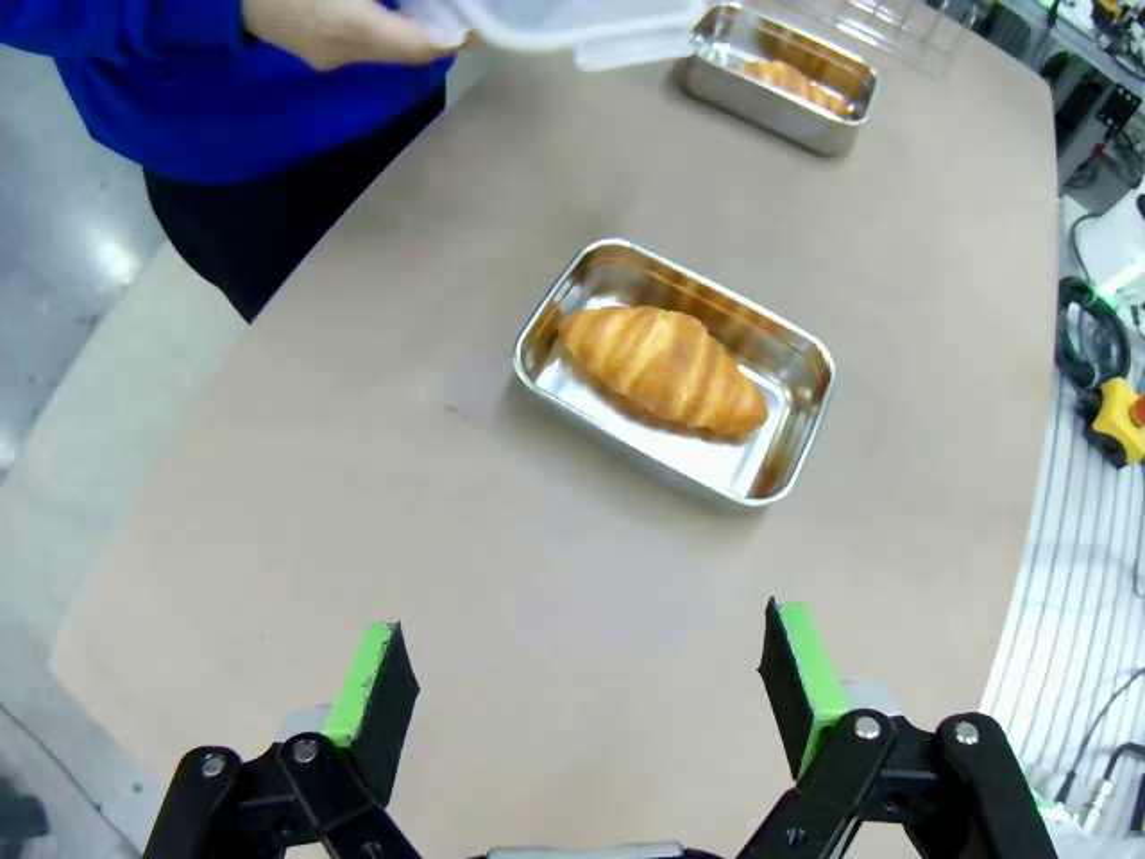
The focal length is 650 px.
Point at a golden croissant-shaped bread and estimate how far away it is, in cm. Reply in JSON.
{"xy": [653, 357], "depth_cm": 40.3}
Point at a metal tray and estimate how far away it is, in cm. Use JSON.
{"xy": [748, 473], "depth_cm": 42.0}
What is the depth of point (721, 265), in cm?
48.3
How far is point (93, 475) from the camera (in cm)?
129.3
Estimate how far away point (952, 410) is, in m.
0.454
